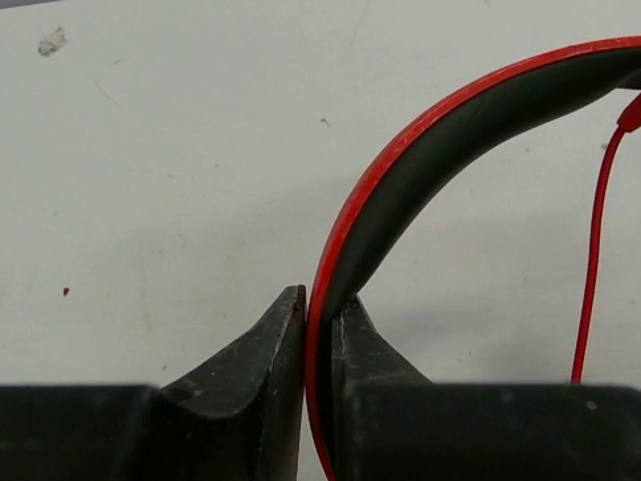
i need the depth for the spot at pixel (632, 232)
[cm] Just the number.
33.7
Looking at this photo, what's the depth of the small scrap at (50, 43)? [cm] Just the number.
47.3
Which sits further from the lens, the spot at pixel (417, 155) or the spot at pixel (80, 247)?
spot at pixel (80, 247)
